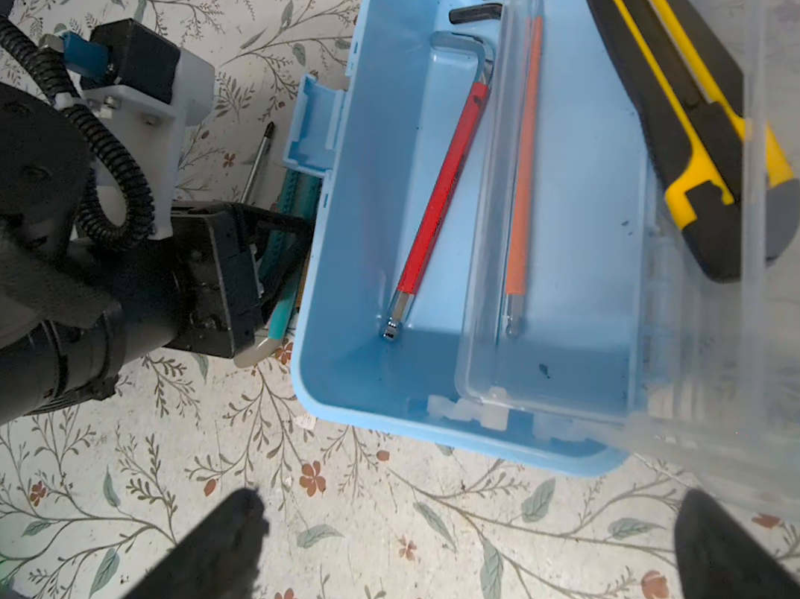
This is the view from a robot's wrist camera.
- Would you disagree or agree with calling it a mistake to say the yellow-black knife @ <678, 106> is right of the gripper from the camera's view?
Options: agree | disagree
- disagree
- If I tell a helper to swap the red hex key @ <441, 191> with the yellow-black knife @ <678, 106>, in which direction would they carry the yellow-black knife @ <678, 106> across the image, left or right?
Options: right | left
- left
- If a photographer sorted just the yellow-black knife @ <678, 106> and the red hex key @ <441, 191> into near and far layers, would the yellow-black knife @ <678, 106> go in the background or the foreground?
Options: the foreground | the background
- the foreground
